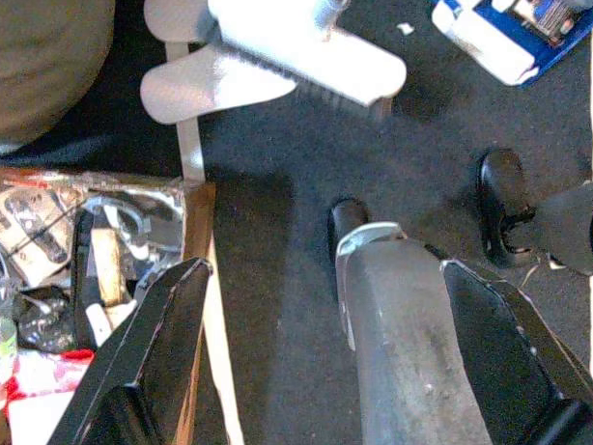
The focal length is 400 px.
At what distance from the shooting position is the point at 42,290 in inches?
21.32

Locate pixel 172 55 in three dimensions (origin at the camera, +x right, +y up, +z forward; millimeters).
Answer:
(-186, 250, 587)

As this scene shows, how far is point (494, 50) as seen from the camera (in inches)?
21.53

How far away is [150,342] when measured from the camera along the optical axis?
72 mm

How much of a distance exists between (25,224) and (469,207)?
653 mm

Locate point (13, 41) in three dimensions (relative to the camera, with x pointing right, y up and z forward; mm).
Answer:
(-280, 180, 390)

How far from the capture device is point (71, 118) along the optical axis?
1.980 feet

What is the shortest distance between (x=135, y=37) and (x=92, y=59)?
0.365ft

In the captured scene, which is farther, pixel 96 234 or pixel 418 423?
pixel 96 234

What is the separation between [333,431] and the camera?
68.8 cm

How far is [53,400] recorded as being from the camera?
0.548 meters

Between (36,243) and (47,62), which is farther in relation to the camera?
(36,243)

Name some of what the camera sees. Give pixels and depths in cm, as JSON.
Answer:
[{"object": "grey dustpan handle", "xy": [406, 347], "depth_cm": 14.8}, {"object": "pale dustpan scoop", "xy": [207, 86], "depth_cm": 58.8}]

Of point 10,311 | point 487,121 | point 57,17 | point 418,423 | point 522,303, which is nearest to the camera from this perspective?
point 522,303

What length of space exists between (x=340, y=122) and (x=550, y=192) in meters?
0.359

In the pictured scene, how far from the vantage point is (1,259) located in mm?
511

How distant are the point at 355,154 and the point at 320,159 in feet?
0.185

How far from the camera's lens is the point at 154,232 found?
21.55 inches
